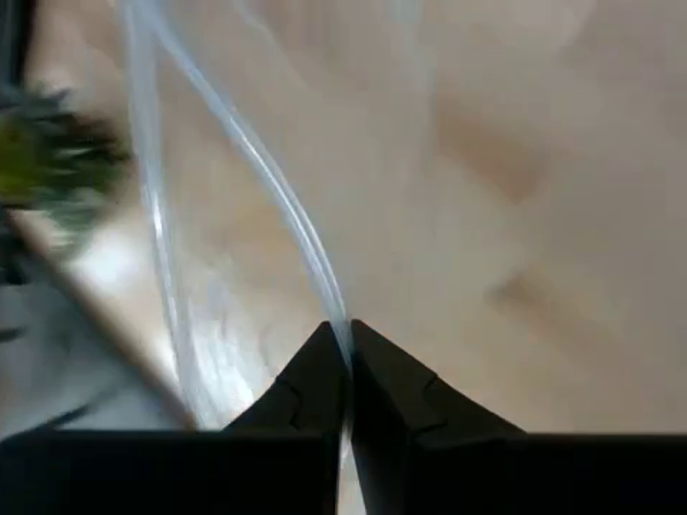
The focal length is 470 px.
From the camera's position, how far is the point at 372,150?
316 mm

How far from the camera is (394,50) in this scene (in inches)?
11.57

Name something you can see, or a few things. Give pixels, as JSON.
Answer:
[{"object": "clear plastic sheet", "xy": [269, 158]}]

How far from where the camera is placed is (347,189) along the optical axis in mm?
332

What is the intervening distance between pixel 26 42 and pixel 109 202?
19.9 cm

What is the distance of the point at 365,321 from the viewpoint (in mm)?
350

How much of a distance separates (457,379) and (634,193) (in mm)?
157

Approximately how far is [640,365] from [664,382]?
14 mm

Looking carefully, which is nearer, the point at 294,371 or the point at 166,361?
the point at 294,371

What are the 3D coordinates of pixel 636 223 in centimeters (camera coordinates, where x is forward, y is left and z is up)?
(25.8, -15.4, 1.8)

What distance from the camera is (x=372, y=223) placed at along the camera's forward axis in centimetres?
32.9

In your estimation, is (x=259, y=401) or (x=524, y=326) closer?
(x=259, y=401)

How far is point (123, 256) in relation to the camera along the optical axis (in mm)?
475

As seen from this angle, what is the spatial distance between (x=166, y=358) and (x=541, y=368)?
362mm

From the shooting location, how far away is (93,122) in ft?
1.46

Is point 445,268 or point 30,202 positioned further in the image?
point 30,202

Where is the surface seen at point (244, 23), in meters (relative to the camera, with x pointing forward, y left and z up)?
(0.340, 0.074, 0.174)

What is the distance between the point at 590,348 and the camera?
28.3 cm
